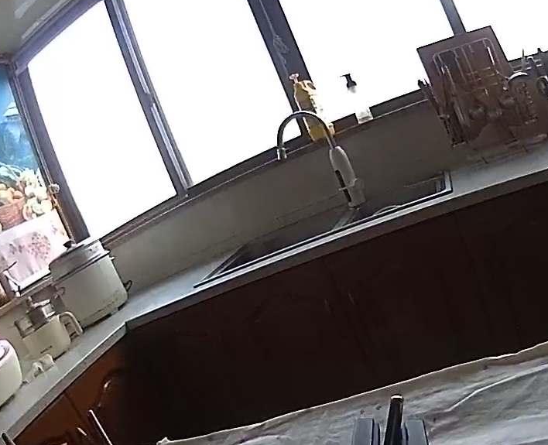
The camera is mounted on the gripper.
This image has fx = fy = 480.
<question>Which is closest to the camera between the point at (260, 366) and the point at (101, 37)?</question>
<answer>point at (260, 366)</answer>
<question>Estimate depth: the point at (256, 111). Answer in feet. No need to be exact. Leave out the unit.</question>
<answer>7</answer>
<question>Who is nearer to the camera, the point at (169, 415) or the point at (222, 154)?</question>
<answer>point at (169, 415)</answer>
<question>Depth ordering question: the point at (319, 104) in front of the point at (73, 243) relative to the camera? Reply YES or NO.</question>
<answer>YES.</answer>
